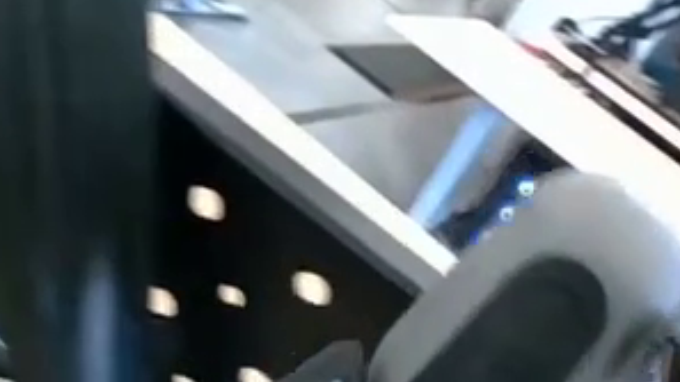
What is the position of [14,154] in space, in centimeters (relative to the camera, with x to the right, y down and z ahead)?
(-5.1, -0.5, 12.6)

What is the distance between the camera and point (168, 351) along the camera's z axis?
0.150m

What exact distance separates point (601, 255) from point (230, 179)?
0.070 m

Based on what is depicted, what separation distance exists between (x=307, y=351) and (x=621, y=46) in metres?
3.312

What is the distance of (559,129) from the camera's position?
216.0 cm

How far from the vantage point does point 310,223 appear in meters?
0.130

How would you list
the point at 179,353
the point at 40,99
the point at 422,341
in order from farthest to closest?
the point at 179,353, the point at 40,99, the point at 422,341

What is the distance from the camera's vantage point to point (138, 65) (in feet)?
0.426

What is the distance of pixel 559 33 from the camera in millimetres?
3008

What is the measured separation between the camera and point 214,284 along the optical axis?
0.141 meters

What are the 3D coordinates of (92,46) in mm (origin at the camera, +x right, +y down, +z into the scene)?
(-38, -22, 125)

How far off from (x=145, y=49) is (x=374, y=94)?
350.8 centimetres

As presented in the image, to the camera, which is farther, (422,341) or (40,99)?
(40,99)

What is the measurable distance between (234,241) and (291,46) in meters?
3.544

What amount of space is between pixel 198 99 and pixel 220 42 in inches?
126.96

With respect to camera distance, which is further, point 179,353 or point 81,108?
point 179,353

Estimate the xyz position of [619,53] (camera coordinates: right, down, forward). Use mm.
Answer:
(1195, -589, 3101)

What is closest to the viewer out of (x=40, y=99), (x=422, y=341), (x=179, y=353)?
(x=422, y=341)

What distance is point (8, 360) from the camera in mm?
141

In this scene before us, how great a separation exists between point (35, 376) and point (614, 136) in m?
2.504

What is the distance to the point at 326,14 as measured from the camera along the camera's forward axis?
13.296ft

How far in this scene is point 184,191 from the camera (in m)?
0.139

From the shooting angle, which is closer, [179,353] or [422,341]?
[422,341]
